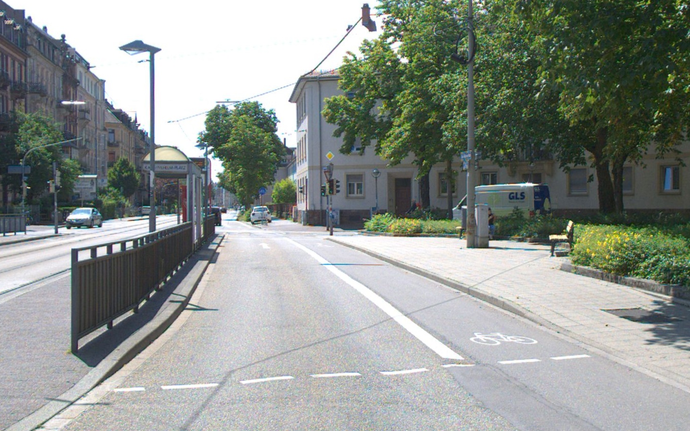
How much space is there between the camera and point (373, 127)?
50.9 m

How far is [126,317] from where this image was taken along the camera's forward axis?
10495 mm

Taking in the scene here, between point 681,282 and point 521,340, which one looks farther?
point 681,282

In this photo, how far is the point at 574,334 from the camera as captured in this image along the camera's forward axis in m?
10.4

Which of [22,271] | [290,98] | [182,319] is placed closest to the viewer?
[182,319]

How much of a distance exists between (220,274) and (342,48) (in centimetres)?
4505

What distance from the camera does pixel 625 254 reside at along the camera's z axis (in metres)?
14.8

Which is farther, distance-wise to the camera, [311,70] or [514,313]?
[311,70]

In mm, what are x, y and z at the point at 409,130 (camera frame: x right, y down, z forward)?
(3114, -3948, 39839)

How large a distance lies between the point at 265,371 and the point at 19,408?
2.39 meters

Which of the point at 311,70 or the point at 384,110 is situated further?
the point at 311,70

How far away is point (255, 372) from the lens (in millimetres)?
7852

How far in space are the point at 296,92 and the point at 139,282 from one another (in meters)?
56.0

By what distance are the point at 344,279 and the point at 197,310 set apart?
18.7ft

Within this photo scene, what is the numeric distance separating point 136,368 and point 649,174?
1780 inches

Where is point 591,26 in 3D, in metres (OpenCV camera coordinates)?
(3.65, -2.67, 12.04)

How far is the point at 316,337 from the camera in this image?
1000 cm

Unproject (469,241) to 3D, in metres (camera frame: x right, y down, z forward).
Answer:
(4.04, 0.80, 26.63)

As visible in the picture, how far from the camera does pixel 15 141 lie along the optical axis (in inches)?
2739

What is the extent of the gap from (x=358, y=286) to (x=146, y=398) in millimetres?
9357

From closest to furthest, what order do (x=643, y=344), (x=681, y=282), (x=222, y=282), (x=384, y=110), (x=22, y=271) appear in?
(x=643, y=344)
(x=681, y=282)
(x=222, y=282)
(x=22, y=271)
(x=384, y=110)

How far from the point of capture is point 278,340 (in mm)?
9665

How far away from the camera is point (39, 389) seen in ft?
22.1
